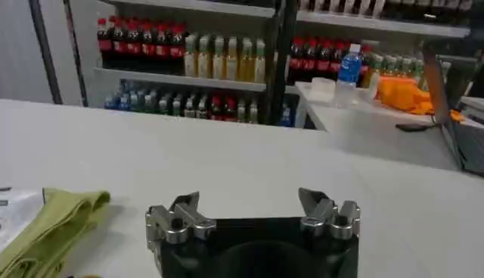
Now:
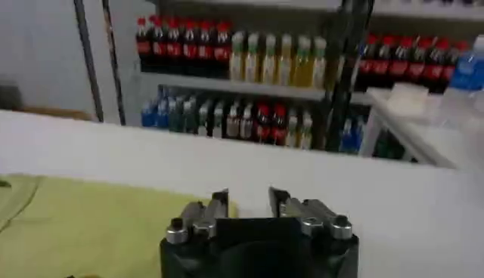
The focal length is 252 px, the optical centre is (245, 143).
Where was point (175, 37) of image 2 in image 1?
[134, 36]
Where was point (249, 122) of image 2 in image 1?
[203, 111]
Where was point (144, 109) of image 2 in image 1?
[107, 101]
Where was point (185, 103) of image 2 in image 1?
[146, 96]
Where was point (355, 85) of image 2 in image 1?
[288, 80]
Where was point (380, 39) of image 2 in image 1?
[306, 41]
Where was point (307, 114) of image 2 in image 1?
[253, 104]
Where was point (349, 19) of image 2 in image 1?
[279, 26]
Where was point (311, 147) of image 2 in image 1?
hidden
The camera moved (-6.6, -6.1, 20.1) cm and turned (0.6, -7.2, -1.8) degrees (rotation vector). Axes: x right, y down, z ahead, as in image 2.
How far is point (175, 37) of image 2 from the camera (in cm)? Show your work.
Match in image 1: (134, 36)
Lens distortion: small
Corrected for the turn = (134, 36) rotated by (-0.6, 7.2, 1.8) degrees = (174, 41)
Parallax in y = 41 - 37 = 4 px, too small to triangulate
Depth ≈ 108.9 cm
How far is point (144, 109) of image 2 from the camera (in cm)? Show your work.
Match in image 1: (107, 101)
Lens distortion: small
Corrected for the turn = (107, 101) rotated by (-0.6, 7.2, 1.8) degrees = (147, 102)
Parallax in y = 102 - 109 = -7 px, too small to triangulate
Depth ≈ 122.9 cm
